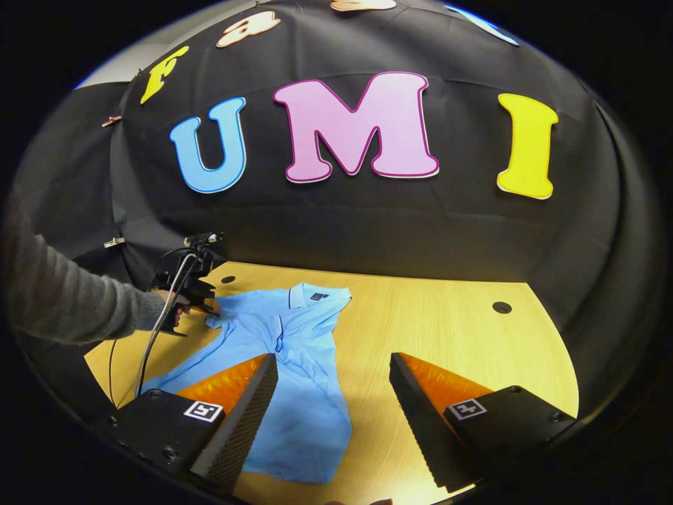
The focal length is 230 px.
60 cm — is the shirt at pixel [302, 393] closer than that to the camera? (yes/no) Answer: Yes
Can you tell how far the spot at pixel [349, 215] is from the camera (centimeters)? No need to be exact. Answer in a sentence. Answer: The spot at pixel [349, 215] is at a depth of 57 cm.
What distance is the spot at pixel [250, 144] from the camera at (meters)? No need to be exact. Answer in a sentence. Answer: The spot at pixel [250, 144] appears at a camera distance of 0.50 m.
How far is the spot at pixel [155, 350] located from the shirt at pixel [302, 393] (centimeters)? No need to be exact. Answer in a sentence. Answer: distance from the spot at pixel [155, 350] to the shirt at pixel [302, 393] is roughly 40 cm
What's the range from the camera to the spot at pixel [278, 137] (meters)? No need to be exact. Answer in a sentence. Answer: From the lens, the spot at pixel [278, 137] is about 0.48 m away.
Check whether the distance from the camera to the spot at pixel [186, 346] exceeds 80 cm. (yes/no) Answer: No
